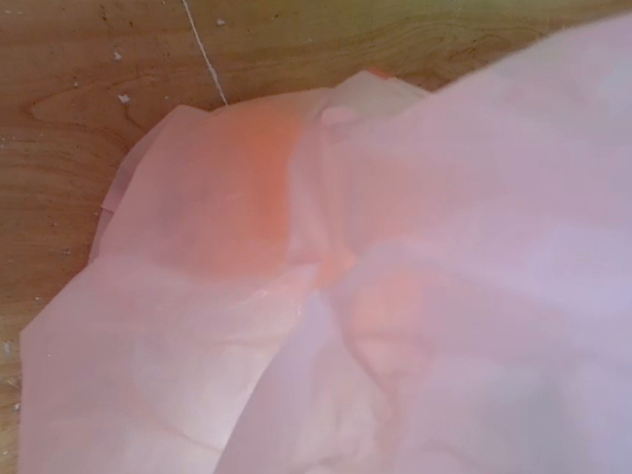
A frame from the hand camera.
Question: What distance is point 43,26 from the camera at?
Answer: 21.9 centimeters

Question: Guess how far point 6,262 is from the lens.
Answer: 19.7 centimeters

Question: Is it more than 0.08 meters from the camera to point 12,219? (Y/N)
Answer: Y

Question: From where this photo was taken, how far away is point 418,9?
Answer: 31.4 centimeters

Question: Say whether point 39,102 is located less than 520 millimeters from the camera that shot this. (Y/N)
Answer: Y

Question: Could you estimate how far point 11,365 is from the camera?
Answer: 19.1 centimeters

